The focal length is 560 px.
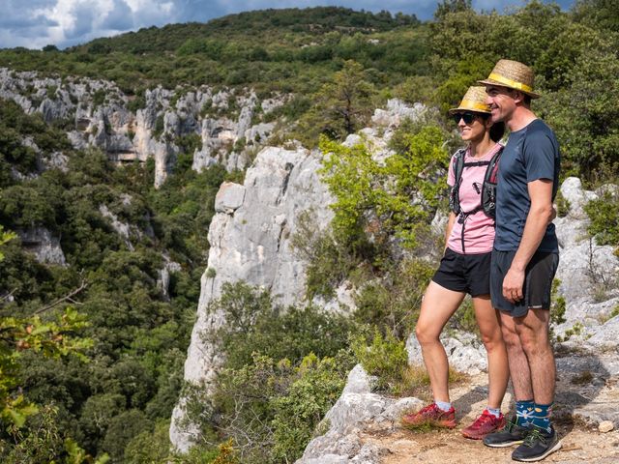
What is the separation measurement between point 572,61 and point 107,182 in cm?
4680

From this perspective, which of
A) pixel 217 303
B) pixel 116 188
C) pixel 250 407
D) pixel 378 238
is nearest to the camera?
pixel 250 407

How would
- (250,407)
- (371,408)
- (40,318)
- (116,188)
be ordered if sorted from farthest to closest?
(116,188) > (250,407) > (371,408) > (40,318)

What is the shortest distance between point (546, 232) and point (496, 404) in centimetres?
117

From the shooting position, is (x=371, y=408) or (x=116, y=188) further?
(x=116, y=188)

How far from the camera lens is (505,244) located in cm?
315

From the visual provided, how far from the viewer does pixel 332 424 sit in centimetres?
450

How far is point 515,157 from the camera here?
9.98 ft

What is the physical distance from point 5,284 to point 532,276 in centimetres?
3740

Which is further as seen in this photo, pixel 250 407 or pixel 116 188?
pixel 116 188

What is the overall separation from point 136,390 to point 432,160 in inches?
931

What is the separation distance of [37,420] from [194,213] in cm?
4365

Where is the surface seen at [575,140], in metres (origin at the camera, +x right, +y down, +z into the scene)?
(5.31, -1.82, 11.22)

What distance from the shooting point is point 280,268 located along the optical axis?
19172 millimetres

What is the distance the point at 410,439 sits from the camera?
3623mm

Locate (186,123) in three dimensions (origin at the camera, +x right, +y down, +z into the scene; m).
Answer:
(-15.60, -13.76, 71.25)

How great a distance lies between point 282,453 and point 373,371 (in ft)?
6.90

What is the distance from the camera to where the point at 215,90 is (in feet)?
233

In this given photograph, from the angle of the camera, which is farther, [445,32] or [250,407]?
[445,32]

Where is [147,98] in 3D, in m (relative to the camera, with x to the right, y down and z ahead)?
(-20.17, -16.67, 70.12)

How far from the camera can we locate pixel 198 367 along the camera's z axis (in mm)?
20516

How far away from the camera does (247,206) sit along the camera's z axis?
68.8 ft

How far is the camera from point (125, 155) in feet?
235
